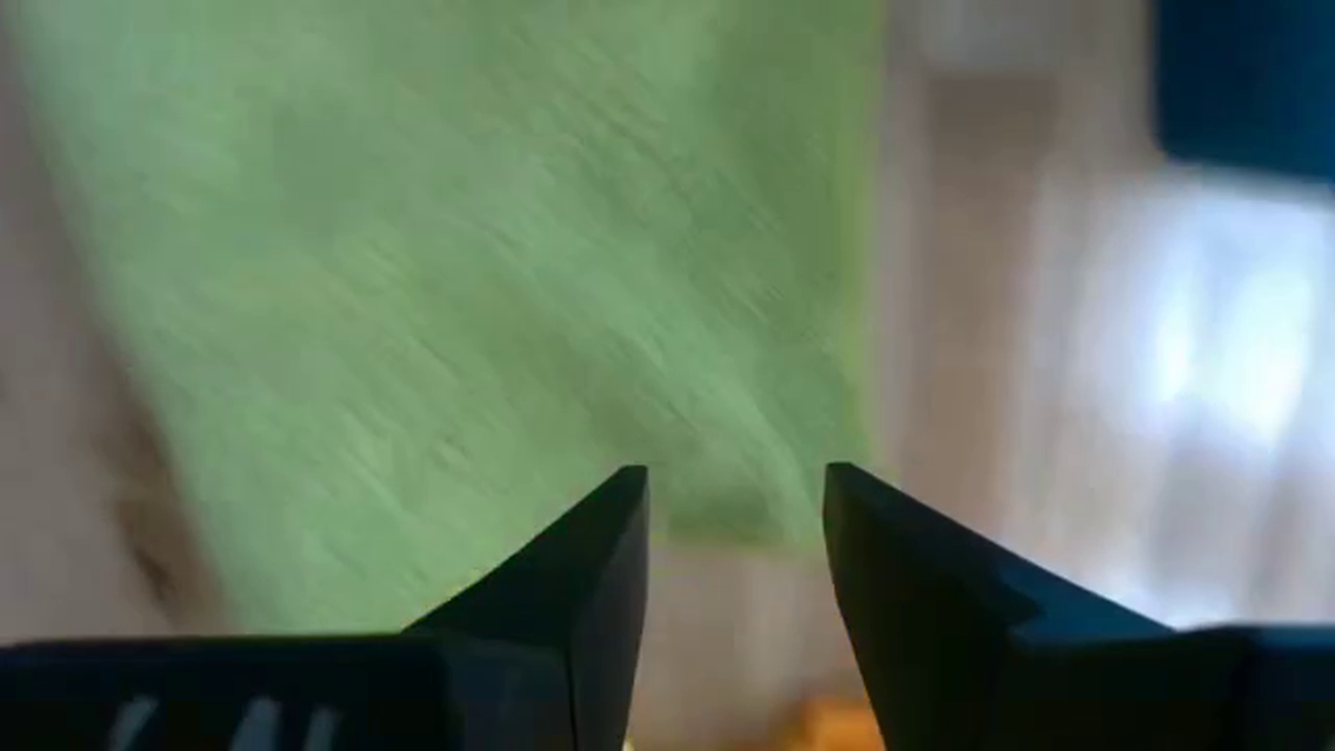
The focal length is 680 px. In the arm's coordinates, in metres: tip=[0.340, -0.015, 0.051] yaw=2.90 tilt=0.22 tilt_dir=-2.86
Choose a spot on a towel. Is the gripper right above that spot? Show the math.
Towel: pixel (459, 272)
Where the gripper would land: (676, 392)
Offset right in the image ≈ -0.049 m
Offset up in the image ≈ 0.031 m
Image right, in the arm's axes = (cos(yaw), sin(yaw)) = (cos(2.90), sin(2.90)) = (-0.971, 0.239)
Image up, in the arm's axes = (-sin(yaw), cos(yaw)) = (-0.239, -0.971)
Move = offset right * image right + offset up * image up = -0.049 * (-0.971, 0.239) + 0.031 * (-0.239, -0.971) = (0.040, -0.042) m
Goal = tip + move = (0.340, -0.015) + (0.040, -0.042) = (0.380, -0.057) m
Distance to move = sqrt(0.040^2 + (-0.042)^2) = 0.058 m
Lined up (within 0.02 m)? 0.058 >= 0.02, so no
